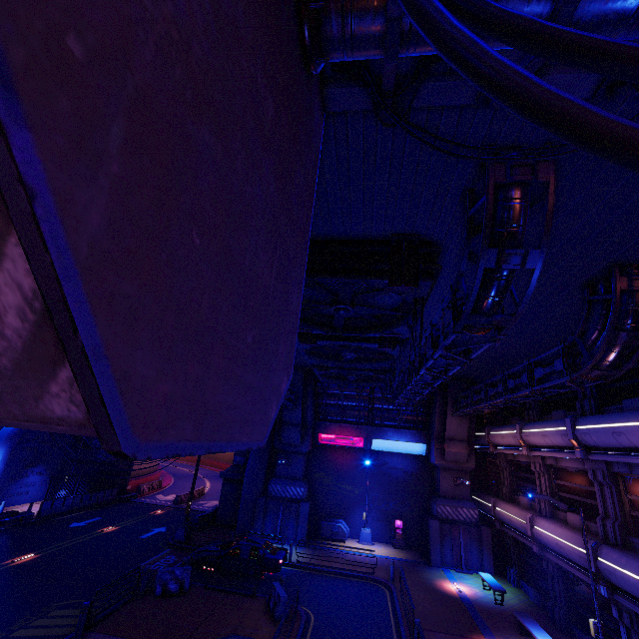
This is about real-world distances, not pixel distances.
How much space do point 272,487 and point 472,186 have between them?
25.6 metres

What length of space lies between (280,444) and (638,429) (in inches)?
867

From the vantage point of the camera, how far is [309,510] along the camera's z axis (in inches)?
958

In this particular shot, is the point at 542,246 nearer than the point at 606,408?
Yes

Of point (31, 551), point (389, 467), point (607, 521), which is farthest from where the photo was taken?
point (389, 467)

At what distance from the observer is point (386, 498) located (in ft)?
88.0

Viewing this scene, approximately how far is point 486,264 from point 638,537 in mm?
13825

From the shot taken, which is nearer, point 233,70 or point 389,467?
point 233,70

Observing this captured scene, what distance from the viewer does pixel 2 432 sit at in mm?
25172

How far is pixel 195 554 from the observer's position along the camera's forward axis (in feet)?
58.7

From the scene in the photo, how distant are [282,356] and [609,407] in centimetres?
1625

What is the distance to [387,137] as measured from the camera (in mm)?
5793

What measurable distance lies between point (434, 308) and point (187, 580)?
17.3m

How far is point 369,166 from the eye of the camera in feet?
21.1

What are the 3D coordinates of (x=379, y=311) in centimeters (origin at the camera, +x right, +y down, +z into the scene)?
(204, -29, 1079)

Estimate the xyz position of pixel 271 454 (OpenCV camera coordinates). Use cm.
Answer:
(-428, 1196, 2823)

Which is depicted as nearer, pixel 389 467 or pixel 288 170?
pixel 288 170

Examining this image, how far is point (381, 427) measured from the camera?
91.2 ft

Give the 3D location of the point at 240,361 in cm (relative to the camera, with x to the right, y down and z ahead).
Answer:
(-52, 28, 211)

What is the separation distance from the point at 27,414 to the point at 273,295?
1.80 m

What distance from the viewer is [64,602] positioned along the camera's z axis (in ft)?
45.1

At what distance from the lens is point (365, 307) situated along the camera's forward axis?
1068 cm

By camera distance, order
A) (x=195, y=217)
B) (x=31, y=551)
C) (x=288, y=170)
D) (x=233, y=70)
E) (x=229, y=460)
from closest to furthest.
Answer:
(x=195, y=217), (x=233, y=70), (x=288, y=170), (x=31, y=551), (x=229, y=460)
